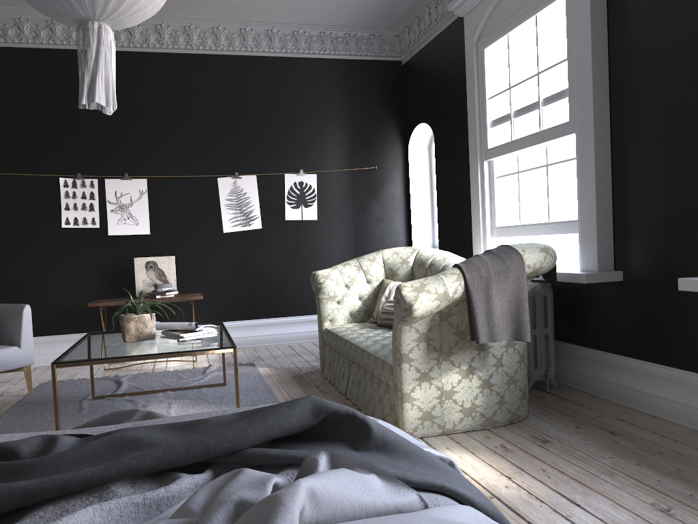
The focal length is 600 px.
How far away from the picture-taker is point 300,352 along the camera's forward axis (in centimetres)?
683

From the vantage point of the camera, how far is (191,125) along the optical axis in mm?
7146

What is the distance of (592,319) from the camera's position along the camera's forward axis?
4447mm

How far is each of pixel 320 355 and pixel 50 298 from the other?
10.8 ft

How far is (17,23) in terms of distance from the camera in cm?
657

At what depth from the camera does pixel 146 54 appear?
699 centimetres

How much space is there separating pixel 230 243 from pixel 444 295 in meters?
4.42

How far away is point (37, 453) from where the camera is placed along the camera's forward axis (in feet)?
4.71

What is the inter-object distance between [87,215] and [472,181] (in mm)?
4295

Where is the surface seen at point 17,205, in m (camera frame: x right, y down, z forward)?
(-3.67, -0.76, 6.68)

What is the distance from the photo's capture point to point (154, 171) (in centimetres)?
705

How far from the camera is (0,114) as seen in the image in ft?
21.7

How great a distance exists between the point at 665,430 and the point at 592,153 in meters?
1.84

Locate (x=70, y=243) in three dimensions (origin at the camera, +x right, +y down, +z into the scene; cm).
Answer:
(-315, -35, 684)

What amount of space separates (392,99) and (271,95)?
5.12 feet

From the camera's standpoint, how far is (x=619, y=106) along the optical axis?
4.04 metres

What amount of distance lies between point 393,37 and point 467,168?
2528mm

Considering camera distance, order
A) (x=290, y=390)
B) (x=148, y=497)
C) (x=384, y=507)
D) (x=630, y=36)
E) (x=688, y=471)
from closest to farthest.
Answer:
(x=384, y=507), (x=148, y=497), (x=688, y=471), (x=630, y=36), (x=290, y=390)

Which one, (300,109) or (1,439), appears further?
(300,109)

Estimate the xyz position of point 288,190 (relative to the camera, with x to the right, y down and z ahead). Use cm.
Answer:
(-74, -103, 746)

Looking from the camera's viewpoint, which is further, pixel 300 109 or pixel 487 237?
pixel 300 109

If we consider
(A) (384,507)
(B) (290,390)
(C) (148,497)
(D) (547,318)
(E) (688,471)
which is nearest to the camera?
(A) (384,507)

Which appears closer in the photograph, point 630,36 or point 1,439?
point 1,439
